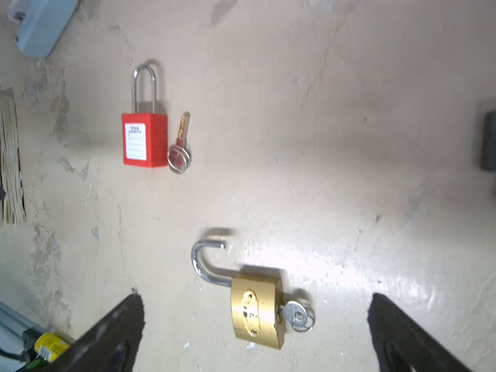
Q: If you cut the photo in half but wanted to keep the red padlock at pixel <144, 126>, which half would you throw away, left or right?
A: right
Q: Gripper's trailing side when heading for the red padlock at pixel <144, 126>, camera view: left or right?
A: right
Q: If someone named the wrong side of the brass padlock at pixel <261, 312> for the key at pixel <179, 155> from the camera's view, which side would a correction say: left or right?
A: left
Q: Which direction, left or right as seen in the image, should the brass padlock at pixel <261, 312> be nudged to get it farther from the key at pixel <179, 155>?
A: right
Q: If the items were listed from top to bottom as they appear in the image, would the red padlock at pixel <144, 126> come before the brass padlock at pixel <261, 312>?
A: yes
